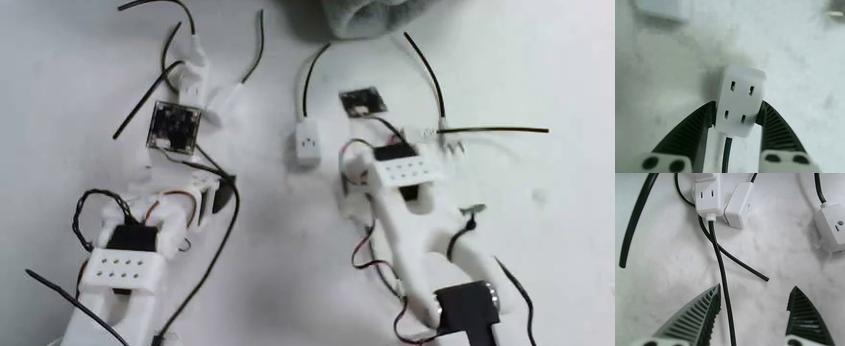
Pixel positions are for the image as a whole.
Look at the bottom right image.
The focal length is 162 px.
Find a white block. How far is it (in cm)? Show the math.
Pixel: (739, 203)
Edge pixels: (733, 227), (743, 182)
Apparent size = sqrt((743 - 733)**2 + (227 - 182)**2) = 46 px
Actual size ~ 4.9 cm
Depth = focal length * actual size / apparent size = 162 * 4.9 / 46 = 17.3 cm
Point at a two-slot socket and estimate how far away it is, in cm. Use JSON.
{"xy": [709, 194], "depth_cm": 16.5}
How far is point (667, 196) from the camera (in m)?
0.206
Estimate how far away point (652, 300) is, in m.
0.174
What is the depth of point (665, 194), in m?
0.206
